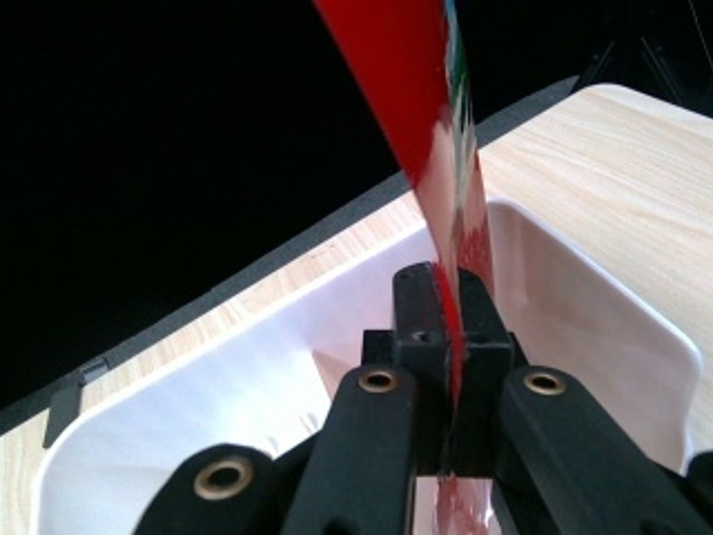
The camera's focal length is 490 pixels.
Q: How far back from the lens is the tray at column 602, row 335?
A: 201 mm
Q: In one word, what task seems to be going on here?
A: Picking
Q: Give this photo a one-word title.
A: Gripped
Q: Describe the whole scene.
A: A black robotic gripper pinches a thin, shiny, mostly red item that looks like plastic packaging. Below it is a white bin or tray with rounded corners, resting on a light wood-grain surface. The background beyond the surface is very dark.
